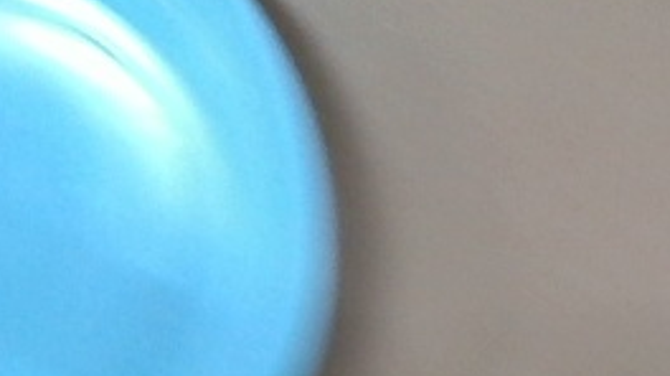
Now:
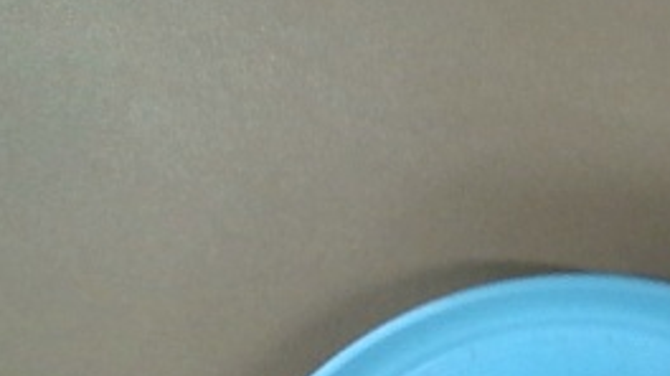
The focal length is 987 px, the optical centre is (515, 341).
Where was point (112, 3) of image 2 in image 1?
out of view
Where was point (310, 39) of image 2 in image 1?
out of view
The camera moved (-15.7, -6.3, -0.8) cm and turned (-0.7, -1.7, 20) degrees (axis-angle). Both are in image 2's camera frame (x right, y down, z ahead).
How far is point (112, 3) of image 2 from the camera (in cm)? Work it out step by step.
Match in image 1: out of view, so can't triangulate
Depth by eye: about 25.3 cm
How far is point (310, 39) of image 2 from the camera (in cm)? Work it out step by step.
Match in image 1: out of view, so can't triangulate
Depth by eye: about 25.5 cm
